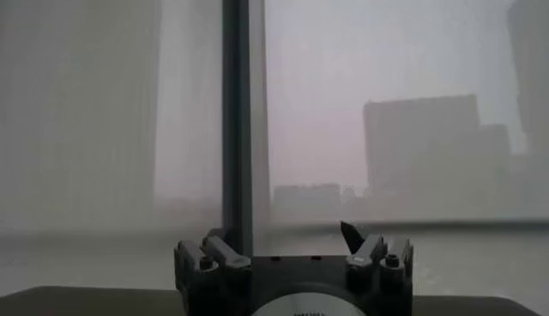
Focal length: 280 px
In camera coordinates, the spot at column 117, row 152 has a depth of 1.020 m.
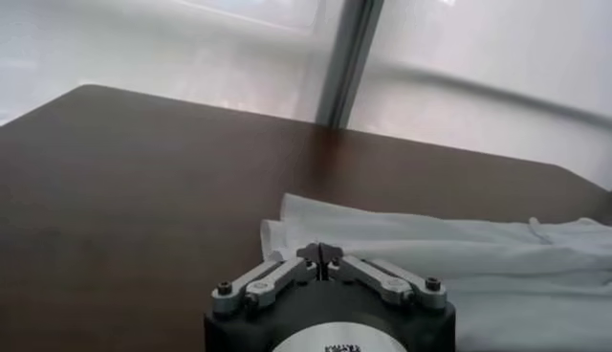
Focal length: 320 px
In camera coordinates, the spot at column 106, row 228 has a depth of 0.280 m.
